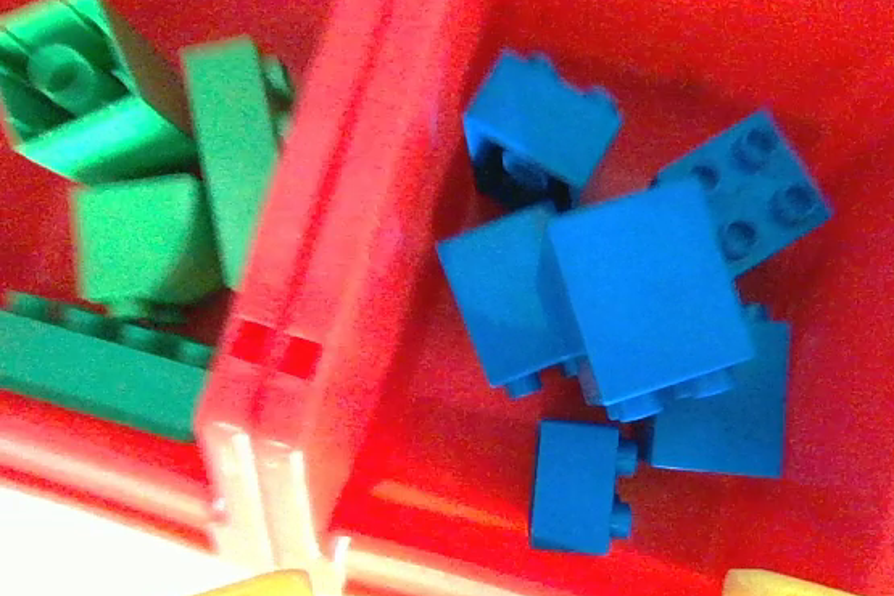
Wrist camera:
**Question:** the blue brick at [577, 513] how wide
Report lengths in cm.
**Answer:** 1.9 cm

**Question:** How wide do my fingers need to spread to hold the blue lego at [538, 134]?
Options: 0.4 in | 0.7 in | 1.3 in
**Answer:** 1.3 in

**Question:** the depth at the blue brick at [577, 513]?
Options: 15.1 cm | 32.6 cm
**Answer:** 15.1 cm

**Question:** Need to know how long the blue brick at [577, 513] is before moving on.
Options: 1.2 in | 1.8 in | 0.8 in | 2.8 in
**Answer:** 1.2 in

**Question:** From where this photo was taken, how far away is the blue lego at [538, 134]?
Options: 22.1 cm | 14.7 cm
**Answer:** 14.7 cm

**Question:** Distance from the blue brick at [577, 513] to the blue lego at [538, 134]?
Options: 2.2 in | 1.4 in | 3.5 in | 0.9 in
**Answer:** 3.5 in

